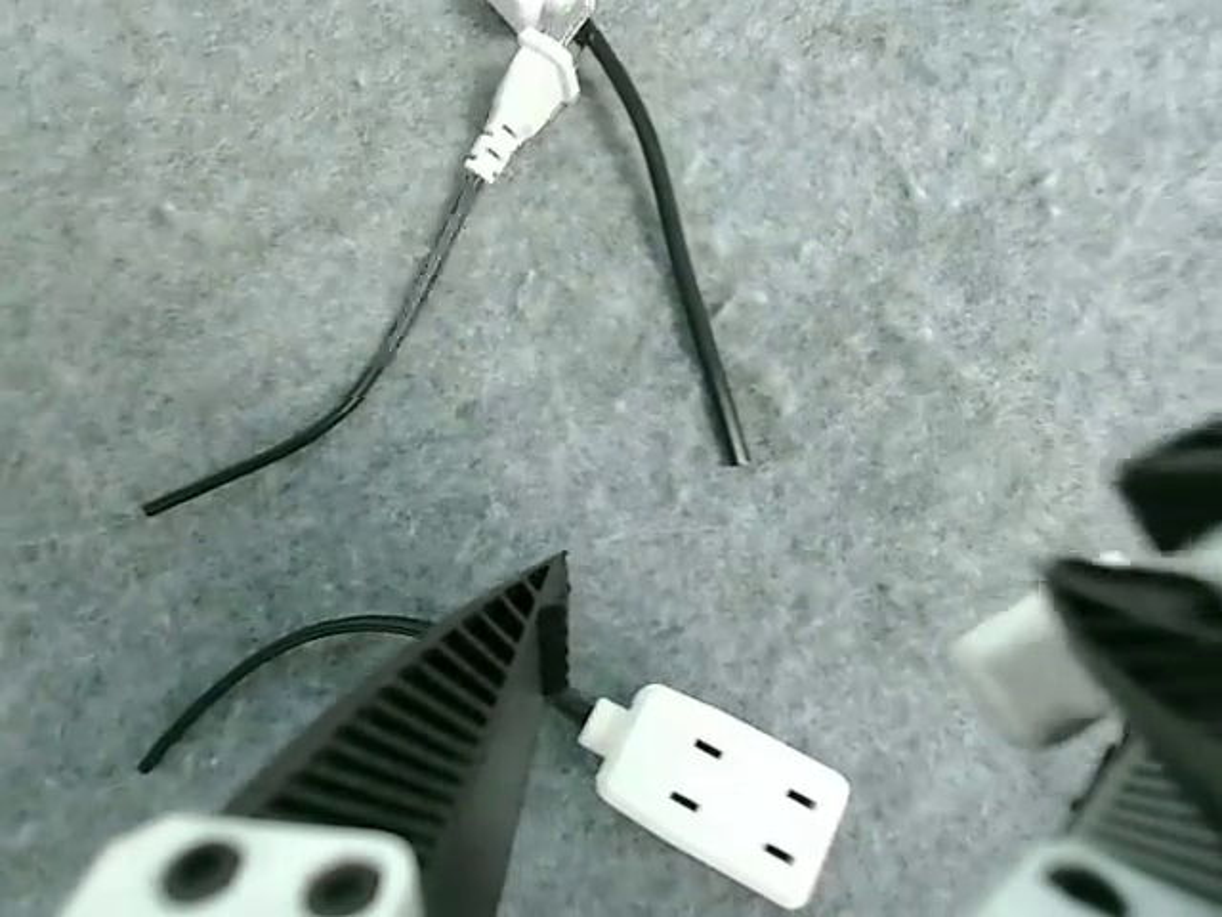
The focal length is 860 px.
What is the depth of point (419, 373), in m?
0.223
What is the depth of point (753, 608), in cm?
20.6
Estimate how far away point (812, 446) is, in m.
0.213
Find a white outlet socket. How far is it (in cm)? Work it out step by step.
Position in the image: (720, 791)
Edge pixels: (588, 720), (828, 850)
Apparent size = √((828 - 588)² + (850 - 720)²) = 273 px
Actual size ≈ 5.6 cm
Depth = focal length × actual size / apparent size = 860 × 5.6 / 273 = 17.6 cm
